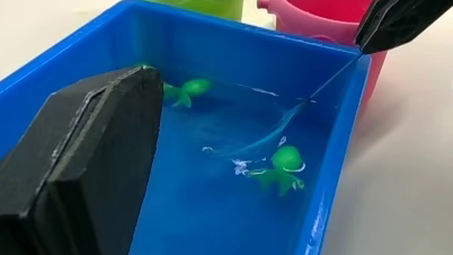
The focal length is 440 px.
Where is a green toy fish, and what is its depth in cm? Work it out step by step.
Pixel: (287, 161)
Edges: (272, 161), (294, 190)
Apparent span = √((294 − 272)² + (190 − 161)²) = 36 px
True span ≈ 2.3 cm
Distance from the camera = focal length × true span / apparent span = 440 × 2.3 / 36 = 28.1 cm
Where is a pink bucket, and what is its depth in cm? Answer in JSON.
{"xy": [322, 5], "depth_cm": 39.5}
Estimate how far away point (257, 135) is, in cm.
31.1
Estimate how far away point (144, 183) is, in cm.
8.8
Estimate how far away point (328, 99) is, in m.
0.306
